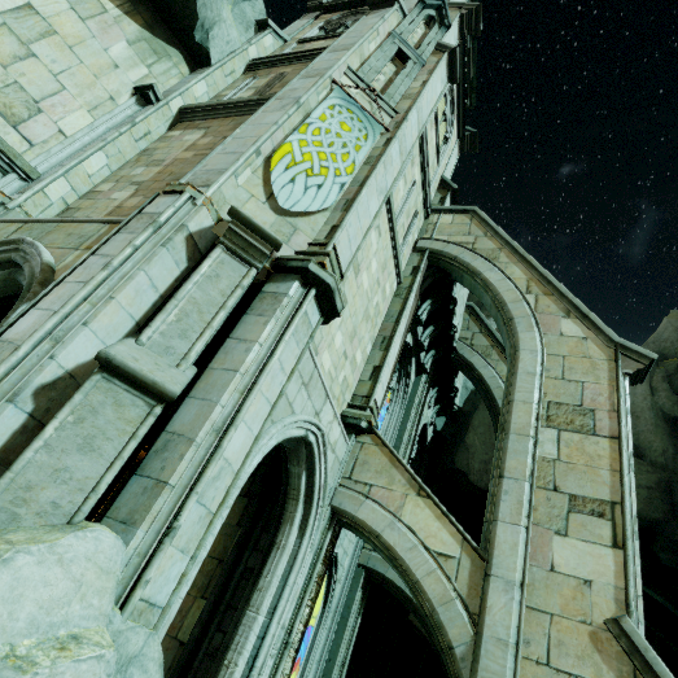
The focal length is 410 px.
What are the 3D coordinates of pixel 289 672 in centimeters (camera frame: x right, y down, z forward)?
(-83, 565, 663)

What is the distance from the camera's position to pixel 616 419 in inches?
311

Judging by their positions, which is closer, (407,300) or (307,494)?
(307,494)

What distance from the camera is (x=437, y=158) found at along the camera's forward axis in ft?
49.3

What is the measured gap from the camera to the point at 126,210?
25.3 feet

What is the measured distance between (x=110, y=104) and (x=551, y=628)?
13378 mm

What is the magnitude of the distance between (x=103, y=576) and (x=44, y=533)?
555 mm

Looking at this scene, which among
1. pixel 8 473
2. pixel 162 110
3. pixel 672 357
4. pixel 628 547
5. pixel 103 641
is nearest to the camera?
pixel 103 641

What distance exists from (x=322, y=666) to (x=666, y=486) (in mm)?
14493

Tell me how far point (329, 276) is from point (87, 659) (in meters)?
4.88

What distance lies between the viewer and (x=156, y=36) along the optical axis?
11.2 meters

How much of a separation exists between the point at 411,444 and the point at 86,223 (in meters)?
11.0

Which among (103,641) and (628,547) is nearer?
(103,641)

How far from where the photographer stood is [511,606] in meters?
6.09

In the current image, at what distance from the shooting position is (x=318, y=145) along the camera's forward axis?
7.93 m

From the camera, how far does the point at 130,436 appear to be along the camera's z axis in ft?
12.9

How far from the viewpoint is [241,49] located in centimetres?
1269

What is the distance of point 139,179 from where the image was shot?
866cm

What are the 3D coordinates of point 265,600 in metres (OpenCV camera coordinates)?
(-1.22, 4.35, 6.59)

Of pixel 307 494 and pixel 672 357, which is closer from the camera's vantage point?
pixel 307 494

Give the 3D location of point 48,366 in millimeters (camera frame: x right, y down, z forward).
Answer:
(-2855, 285, 4157)

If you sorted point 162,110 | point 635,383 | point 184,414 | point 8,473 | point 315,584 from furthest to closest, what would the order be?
point 162,110
point 635,383
point 315,584
point 184,414
point 8,473

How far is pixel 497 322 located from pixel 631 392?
1175cm
